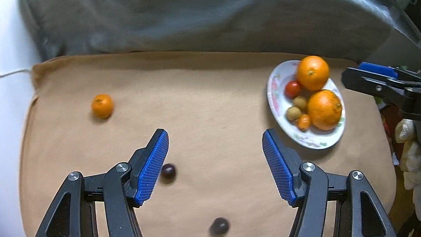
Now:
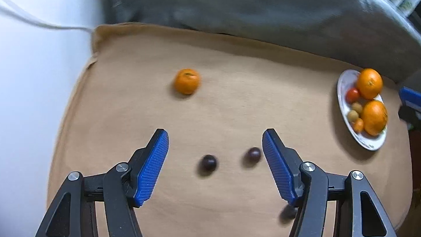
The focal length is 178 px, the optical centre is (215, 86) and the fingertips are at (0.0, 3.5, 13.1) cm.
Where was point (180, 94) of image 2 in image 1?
[99, 119]
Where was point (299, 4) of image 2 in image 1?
[197, 4]
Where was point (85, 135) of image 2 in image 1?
[36, 164]
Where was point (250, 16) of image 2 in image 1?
[149, 30]
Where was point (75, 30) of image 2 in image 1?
[15, 74]
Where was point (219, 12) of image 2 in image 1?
[121, 33]
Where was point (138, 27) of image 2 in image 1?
[63, 60]
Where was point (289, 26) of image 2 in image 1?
[192, 31]
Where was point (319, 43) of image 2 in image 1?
[237, 40]
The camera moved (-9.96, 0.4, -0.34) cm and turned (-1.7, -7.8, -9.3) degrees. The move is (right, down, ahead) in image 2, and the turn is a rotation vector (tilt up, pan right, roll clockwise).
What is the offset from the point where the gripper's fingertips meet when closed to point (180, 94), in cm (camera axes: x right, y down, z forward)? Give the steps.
In image 1: (99, 119)
Lens distortion: too large to triangulate
Depth ≈ 25.9 cm
Right of the camera ≈ -5.2 cm
Down from the camera ≈ 1.3 cm
From the fingertips = (right, down, depth) - fingertips = (-5.2, 1.3, 25.9) - (0.0, 3.5, 13.1) = (-5.2, -2.2, 12.8) cm
Between the fingers? no
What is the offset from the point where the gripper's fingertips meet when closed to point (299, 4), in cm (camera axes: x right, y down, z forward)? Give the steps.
In image 1: (197, 4)
Lens distortion: too large to triangulate
Depth ≈ 22.2 cm
Right of the camera ≈ 12.4 cm
Down from the camera ≈ -12.0 cm
From the fingertips = (right, down, depth) - fingertips = (12.4, -12.0, 22.2) - (0.0, 3.5, 13.1) = (12.4, -15.5, 9.1) cm
Between the fingers? no
